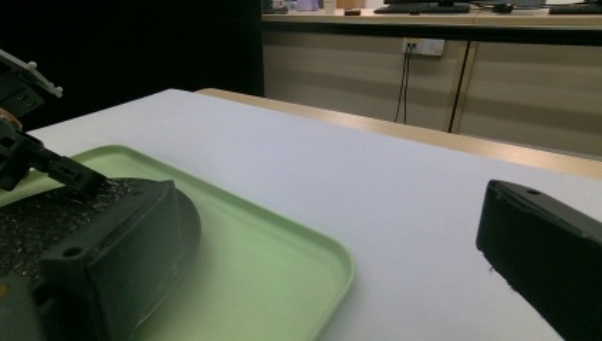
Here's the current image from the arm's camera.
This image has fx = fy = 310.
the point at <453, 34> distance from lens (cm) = 117.2
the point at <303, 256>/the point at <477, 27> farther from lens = point at <477, 27>
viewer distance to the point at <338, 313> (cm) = 20.5
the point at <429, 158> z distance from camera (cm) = 37.9
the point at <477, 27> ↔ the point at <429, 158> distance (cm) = 103.2
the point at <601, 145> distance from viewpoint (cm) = 120.8
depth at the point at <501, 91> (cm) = 129.8
